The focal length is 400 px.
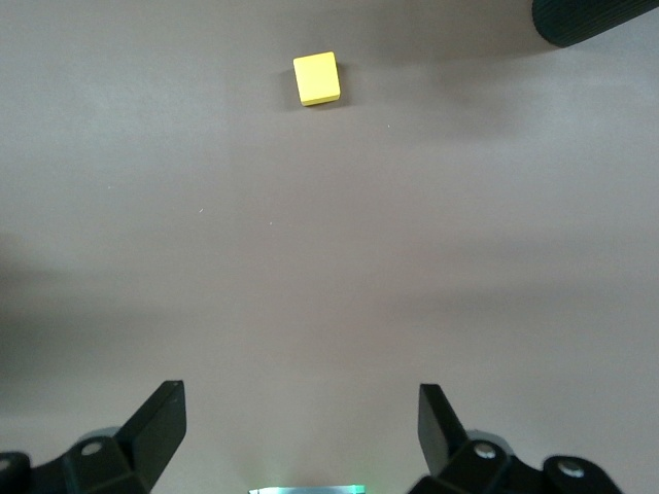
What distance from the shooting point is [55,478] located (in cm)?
10.1

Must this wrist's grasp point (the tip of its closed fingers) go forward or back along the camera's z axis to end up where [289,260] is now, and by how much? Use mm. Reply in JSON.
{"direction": "forward", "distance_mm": 416}

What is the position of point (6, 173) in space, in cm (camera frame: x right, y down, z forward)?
(-45.0, -10.4, 54.6)

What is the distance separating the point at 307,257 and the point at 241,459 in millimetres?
363

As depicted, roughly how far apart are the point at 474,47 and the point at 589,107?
18.0 cm

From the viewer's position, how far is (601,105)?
537 millimetres

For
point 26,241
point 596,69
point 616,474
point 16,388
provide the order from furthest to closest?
point 616,474, point 16,388, point 26,241, point 596,69

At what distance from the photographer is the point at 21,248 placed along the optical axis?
0.57 m

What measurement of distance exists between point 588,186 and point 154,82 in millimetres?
614

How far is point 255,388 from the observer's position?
62.5 cm

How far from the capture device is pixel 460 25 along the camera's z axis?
0.51 m

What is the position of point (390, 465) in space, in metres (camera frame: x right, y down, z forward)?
(0.098, 0.363, 0.660)

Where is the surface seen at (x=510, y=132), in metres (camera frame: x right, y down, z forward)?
(0.244, -0.160, 0.543)

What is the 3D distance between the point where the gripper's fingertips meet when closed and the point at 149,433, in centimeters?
6.2

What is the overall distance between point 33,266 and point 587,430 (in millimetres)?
902

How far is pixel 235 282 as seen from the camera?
0.59 metres

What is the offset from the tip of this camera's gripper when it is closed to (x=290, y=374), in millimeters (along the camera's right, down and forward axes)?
(-53, 136, 457)

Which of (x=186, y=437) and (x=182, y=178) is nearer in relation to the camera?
(x=182, y=178)

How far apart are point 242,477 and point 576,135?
0.74 meters

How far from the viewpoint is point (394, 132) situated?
54.1cm

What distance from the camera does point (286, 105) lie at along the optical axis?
20.94 inches

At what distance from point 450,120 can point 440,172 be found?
70mm

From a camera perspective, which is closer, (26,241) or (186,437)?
(26,241)

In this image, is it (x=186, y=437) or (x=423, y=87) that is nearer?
(x=423, y=87)

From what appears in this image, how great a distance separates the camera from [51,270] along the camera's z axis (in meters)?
0.58

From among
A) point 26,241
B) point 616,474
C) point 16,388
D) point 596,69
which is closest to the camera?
point 596,69

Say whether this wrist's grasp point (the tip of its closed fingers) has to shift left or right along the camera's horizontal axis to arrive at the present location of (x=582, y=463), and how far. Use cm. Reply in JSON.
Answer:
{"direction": "right", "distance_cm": 7.2}
